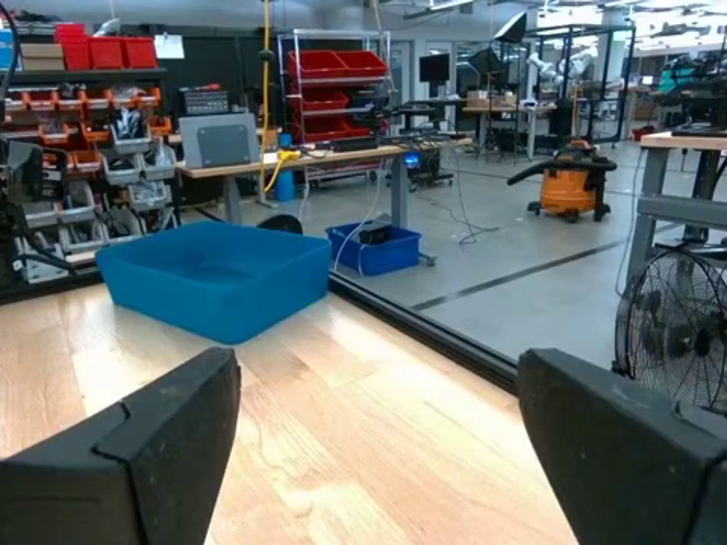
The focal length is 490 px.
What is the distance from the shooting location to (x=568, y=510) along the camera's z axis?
89 mm

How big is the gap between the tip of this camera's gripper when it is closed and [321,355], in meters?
0.369

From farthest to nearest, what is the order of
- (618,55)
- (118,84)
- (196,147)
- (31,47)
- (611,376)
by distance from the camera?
(618,55), (196,147), (118,84), (31,47), (611,376)

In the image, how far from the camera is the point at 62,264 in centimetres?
67.4

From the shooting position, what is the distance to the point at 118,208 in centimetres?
213.5

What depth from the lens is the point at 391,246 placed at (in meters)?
2.876

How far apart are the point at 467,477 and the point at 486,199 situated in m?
4.310

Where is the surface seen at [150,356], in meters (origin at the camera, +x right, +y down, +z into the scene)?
(-0.214, 0.084, 0.479)

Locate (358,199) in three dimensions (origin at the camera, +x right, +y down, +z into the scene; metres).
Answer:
(-0.053, -0.624, 4.199)

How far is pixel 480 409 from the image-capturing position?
38.4 cm

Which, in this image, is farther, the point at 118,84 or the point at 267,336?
the point at 118,84

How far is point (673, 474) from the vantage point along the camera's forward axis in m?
0.065

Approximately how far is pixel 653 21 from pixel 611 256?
2622mm

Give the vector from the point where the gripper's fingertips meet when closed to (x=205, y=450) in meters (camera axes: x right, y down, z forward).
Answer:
(-0.030, 0.011, -0.029)

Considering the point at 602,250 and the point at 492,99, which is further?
the point at 492,99

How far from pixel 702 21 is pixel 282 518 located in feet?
17.187

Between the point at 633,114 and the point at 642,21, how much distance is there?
0.767m

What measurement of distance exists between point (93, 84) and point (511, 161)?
13.745 ft

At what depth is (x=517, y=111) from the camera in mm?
4876

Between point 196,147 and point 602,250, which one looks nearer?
point 196,147

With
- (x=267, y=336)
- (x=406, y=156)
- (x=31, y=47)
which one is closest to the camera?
(x=267, y=336)

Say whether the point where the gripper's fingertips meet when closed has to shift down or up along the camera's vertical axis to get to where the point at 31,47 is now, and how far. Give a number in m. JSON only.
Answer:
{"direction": "up", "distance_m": 0.838}

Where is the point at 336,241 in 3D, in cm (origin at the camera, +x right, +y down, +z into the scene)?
(-16.5, -18.7, 297.5)

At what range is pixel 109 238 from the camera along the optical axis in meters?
2.123

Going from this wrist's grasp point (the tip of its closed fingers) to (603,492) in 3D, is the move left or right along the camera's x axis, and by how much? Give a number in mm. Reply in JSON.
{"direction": "right", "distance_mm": 34}

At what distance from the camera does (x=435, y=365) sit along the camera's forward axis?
1.462ft

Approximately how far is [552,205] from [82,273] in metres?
3.668
